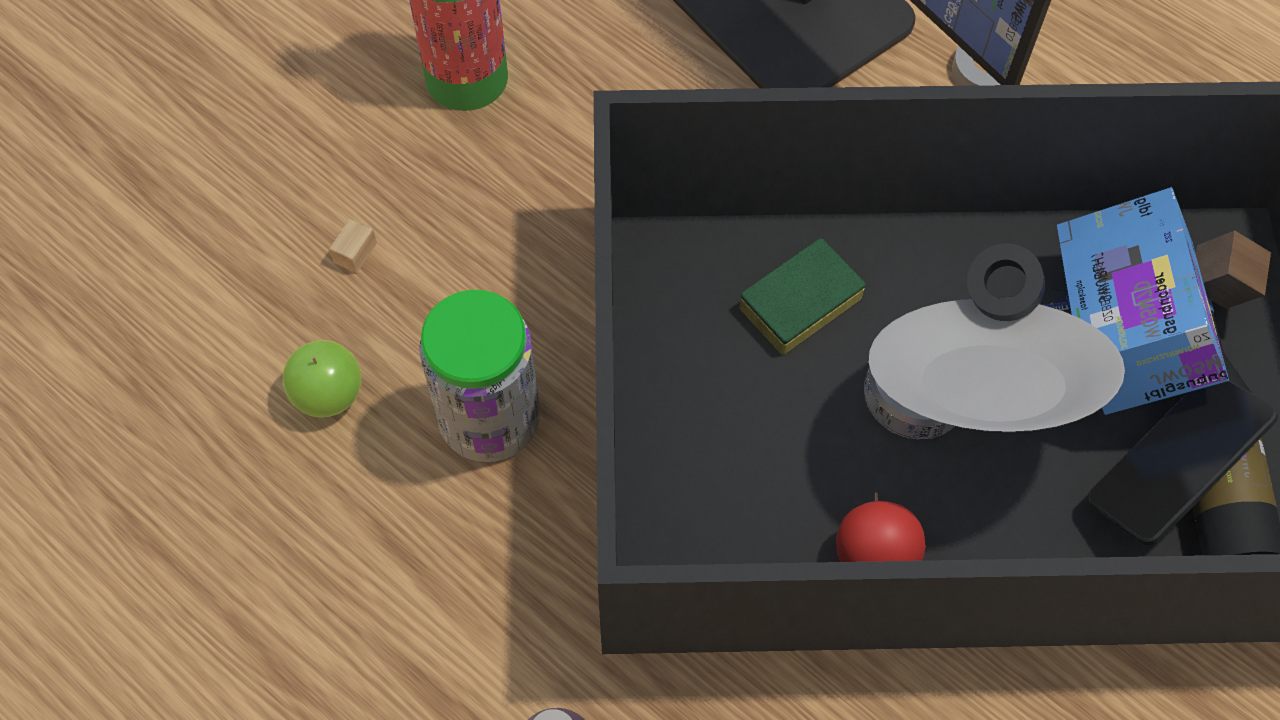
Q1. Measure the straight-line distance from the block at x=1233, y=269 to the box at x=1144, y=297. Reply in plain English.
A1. The block at x=1233, y=269 and the box at x=1144, y=297 are 0.10 metres apart.

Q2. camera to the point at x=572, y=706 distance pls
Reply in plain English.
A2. In camera coordinates, the point at x=572, y=706 has a depth of 1.15 metres.

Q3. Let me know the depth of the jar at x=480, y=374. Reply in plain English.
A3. The distance between the lens and the jar at x=480, y=374 is 1.11 metres.

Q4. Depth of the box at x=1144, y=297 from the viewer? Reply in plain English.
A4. The camera's distance to the box at x=1144, y=297 comes out to 1.17 metres.

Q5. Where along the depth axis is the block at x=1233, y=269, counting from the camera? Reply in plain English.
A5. The range from the camera to the block at x=1233, y=269 is 1.22 metres.

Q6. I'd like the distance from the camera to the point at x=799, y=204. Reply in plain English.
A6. The distance from the camera to the point at x=799, y=204 is 1.33 metres.

